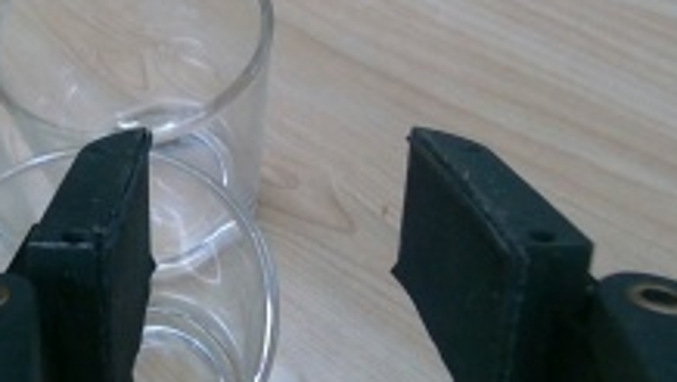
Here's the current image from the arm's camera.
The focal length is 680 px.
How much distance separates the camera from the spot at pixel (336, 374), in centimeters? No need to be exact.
21 centimetres.
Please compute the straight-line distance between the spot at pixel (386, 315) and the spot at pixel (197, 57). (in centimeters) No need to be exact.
10 centimetres.
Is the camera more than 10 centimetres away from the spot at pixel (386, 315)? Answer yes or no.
Yes.
